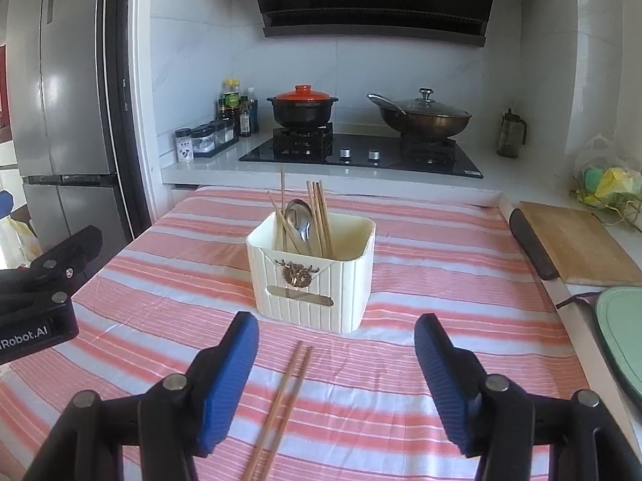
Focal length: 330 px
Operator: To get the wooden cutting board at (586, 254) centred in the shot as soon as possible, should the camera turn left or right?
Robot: right
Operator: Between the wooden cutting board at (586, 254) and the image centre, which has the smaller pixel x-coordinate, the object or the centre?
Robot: the centre
